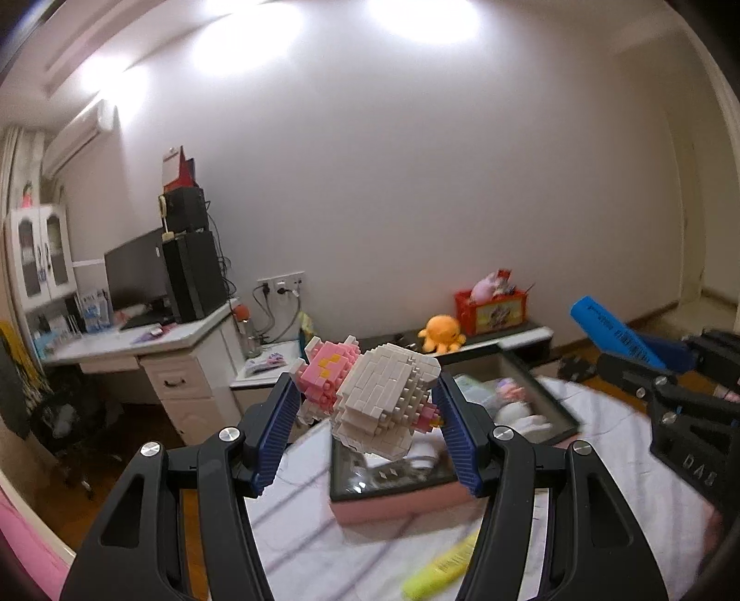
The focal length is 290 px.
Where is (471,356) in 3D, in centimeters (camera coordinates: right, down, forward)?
(17.7, 8.5, 43.9)

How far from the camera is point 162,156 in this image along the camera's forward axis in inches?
45.14

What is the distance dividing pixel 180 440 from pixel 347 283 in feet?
4.545

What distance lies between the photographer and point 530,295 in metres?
1.452

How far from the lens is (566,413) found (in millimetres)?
250

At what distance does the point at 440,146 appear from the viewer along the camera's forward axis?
1.223 metres

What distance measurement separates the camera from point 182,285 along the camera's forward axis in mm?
1012

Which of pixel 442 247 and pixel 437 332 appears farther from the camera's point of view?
pixel 442 247

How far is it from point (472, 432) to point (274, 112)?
1.535m

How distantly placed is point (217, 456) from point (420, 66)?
5.551ft

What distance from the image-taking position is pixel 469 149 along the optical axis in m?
1.229

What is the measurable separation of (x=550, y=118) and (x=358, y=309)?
5.426ft

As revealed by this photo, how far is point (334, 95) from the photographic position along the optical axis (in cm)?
113.1

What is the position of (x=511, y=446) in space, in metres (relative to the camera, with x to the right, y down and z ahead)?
(0.041, 0.039, 0.064)

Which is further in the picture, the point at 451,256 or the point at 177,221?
the point at 451,256

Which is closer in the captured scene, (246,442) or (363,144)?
(246,442)

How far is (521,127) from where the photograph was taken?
1191mm

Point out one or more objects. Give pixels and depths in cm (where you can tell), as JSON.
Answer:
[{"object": "blue highlighter", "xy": [615, 333]}, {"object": "yellow highlighter", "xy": [444, 564]}, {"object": "black-rimmed box", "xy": [551, 398], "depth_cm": 28.7}]
